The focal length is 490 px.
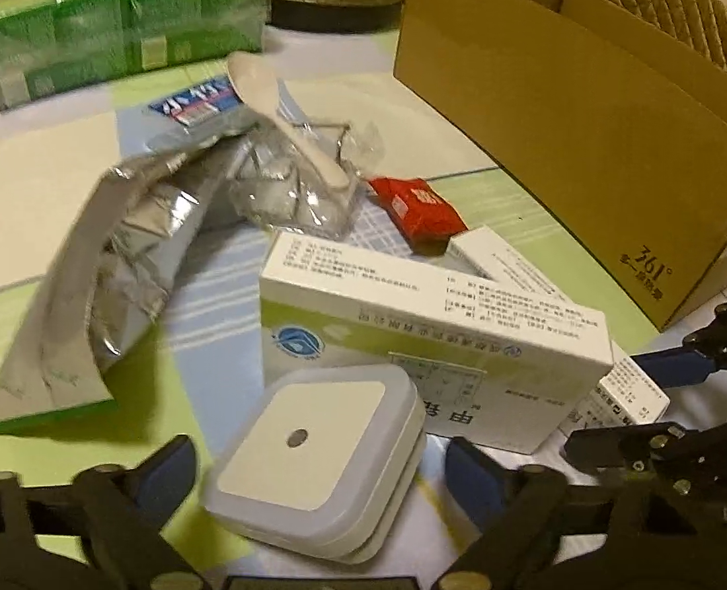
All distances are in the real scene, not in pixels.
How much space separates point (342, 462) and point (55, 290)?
125mm

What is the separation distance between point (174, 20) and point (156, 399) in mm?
352

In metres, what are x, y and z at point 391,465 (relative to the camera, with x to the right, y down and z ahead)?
(0.009, 0.049, 0.137)

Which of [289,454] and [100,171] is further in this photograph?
[100,171]

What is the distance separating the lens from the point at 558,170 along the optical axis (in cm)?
31.0

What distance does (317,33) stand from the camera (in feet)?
1.670

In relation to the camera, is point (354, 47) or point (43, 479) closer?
point (43, 479)

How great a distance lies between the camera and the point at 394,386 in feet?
0.515

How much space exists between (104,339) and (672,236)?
0.948 ft

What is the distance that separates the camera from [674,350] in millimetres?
198

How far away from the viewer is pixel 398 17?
560 millimetres

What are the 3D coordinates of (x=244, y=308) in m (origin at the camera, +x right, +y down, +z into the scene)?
(-0.057, 0.006, 0.234)

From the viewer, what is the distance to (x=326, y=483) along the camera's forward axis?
5.18 inches

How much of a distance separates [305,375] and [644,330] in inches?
8.47

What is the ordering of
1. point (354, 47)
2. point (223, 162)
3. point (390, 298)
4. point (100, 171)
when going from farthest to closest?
1. point (354, 47)
2. point (100, 171)
3. point (223, 162)
4. point (390, 298)

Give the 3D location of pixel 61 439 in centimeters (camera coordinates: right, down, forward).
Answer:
(-12.4, 5.9, 17.0)

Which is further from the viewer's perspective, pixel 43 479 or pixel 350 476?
pixel 43 479

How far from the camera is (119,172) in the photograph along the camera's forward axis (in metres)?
0.198

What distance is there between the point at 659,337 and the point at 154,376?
0.931 feet

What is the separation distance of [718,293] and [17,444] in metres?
0.445

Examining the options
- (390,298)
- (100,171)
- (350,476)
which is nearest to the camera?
(350,476)

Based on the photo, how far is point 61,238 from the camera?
245 mm

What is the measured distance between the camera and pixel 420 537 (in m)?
0.171
